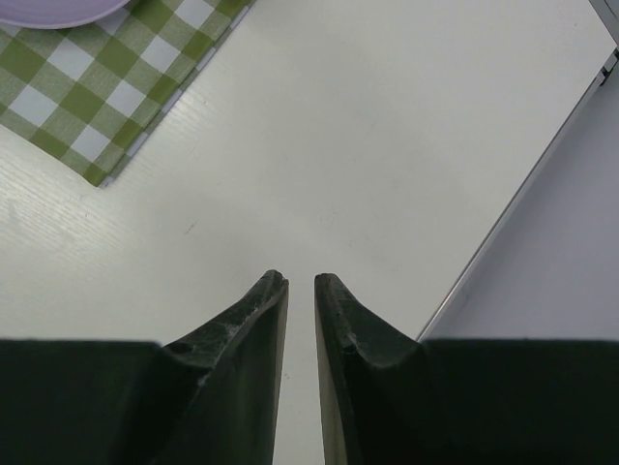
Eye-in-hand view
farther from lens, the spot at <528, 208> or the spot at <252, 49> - the spot at <528, 208>
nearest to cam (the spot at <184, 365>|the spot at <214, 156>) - the spot at <184, 365>
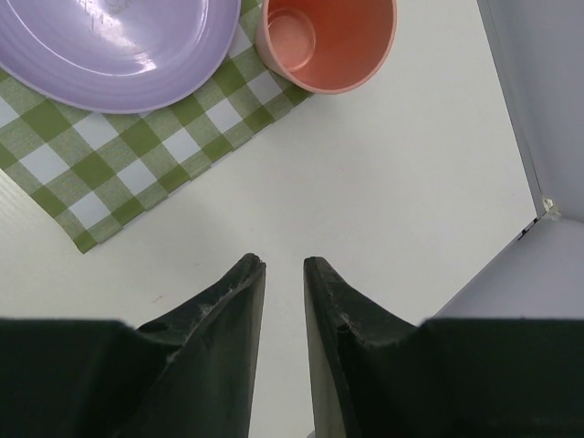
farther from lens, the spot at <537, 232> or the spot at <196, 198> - the spot at <537, 232>
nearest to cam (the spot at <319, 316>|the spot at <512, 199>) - the spot at <319, 316>
